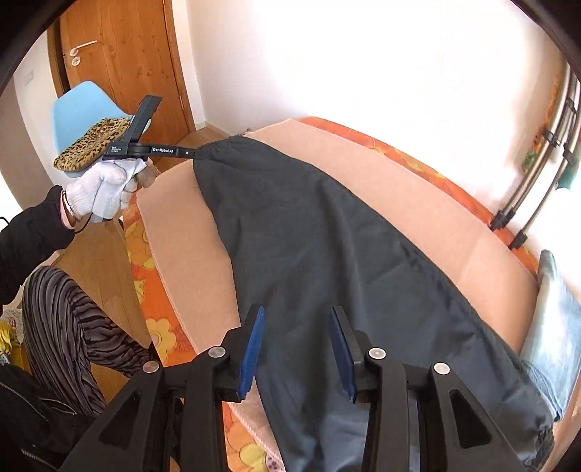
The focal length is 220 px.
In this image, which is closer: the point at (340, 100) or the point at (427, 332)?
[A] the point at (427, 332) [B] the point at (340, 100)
A
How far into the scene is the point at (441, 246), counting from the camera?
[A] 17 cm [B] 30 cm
B
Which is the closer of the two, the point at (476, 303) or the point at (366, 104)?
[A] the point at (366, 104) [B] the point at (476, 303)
B
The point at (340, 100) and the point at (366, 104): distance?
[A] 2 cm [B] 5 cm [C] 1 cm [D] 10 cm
D
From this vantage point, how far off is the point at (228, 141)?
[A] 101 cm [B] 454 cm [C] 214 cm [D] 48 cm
D
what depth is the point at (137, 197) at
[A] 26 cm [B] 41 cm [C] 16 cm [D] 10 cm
B
